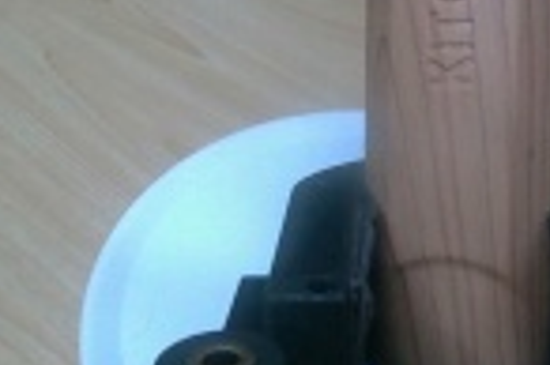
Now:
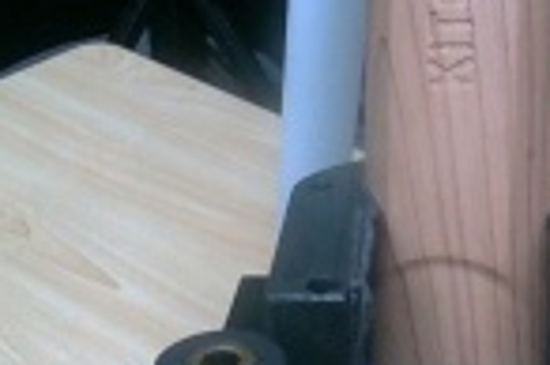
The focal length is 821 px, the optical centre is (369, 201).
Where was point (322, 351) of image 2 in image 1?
on the gripper
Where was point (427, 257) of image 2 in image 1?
moved
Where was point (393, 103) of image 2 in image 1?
moved
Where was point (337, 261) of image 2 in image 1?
on the gripper
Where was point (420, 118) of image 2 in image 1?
moved
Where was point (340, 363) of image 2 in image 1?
on the gripper
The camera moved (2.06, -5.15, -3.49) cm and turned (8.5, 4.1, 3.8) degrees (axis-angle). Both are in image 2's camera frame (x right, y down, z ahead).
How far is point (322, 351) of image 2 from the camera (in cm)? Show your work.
In image 1: it moves with the camera, so can't triangulate
Estimated depth ≈ 7.8 cm
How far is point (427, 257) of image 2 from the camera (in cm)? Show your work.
In image 1: it moved, so can't triangulate
Estimated depth ≈ 9.4 cm
